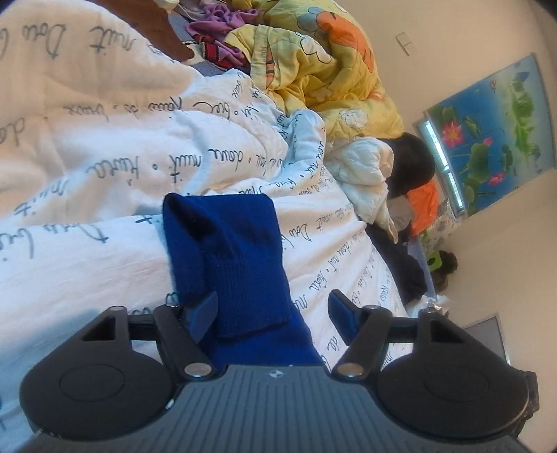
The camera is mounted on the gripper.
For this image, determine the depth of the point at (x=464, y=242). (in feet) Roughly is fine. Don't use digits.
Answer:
Eight feet
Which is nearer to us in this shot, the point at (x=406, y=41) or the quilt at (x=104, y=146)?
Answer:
The quilt at (x=104, y=146)
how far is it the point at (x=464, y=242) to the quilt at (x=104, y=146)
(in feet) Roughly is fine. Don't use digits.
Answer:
Ten feet
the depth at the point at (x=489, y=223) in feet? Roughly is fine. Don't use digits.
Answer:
Seven feet
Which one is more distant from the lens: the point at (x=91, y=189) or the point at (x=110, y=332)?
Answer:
The point at (x=91, y=189)
